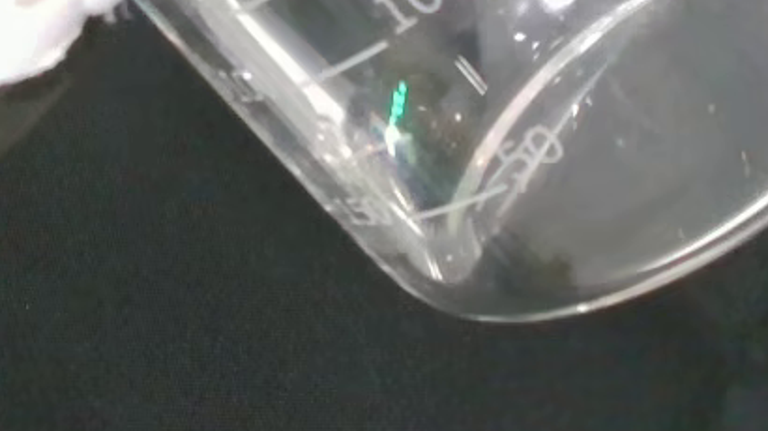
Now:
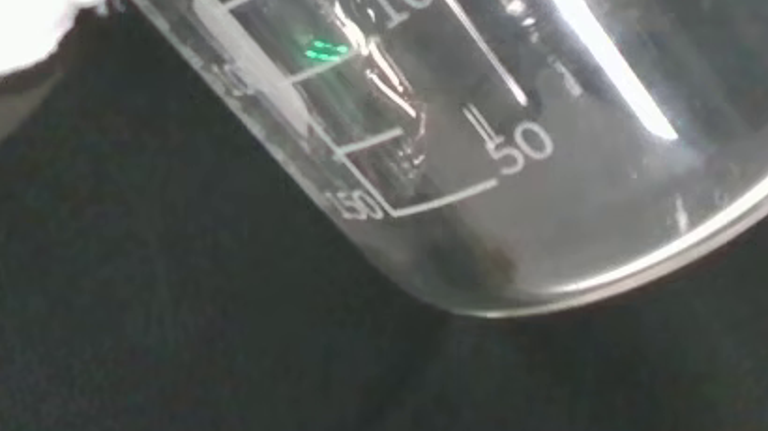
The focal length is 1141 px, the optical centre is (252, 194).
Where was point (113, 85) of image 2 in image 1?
[254, 189]
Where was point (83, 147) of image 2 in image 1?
[229, 254]
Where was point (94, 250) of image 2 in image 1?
[251, 362]
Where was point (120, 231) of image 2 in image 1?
[277, 340]
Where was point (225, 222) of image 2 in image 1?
[391, 325]
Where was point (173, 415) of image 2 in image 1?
out of view
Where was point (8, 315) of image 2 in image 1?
out of view
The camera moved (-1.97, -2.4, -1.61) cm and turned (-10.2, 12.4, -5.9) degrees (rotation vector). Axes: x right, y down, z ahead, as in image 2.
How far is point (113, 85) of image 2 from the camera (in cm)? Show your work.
In image 1: (254, 189)
Lens distortion: small
With the camera's turn undone = (254, 189) rotated by (10.2, -12.4, 5.9) degrees = (12, -32)
Parallax in y = -32 - 85 = -117 px
Pixels from centre = -32 - 194 = -226 px
Depth = (focal length × move down - pixels from centre × move ahead) / parallax = (1141 × (-2.4) - (-226) × (-1.61)) / (-117) = (-2738.4 - 363.86) / (-117) = -3102.26 / (-117) = 26.5 cm
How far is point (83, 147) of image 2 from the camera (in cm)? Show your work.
In image 1: (229, 254)
Lens distortion: small
With the camera's turn undone = (229, 254) rotated by (10.2, -12.4, 5.9) degrees = (-20, 32)
Parallax in y = 32 - 147 = -115 px
Pixels from centre = 32 - 194 = -162 px
Depth = (focal length × move down - pixels from centre × move ahead) / parallax = (1141 × (-2.4) - (-162) × (-1.61)) / (-115) = (-2738.4 - 260.82) / (-115) = -2999.22 / (-115) = 26.1 cm
